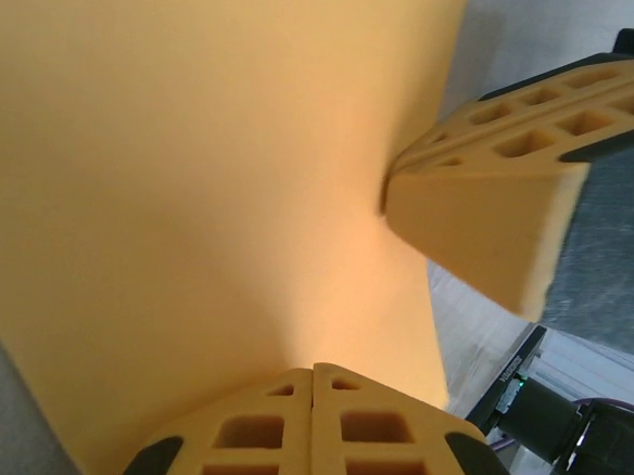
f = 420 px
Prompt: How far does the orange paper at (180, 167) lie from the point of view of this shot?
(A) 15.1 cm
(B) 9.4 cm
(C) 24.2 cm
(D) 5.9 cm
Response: (D)

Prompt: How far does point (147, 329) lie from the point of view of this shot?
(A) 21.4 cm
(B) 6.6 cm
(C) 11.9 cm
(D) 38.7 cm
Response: (B)

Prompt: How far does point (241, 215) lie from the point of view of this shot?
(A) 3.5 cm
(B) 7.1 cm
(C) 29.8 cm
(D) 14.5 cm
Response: (B)

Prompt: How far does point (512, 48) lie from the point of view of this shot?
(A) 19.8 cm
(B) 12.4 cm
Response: (B)

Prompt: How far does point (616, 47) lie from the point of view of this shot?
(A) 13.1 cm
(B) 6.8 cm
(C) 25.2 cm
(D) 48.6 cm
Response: (A)

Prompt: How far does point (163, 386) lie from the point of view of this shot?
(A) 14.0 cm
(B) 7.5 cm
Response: (B)

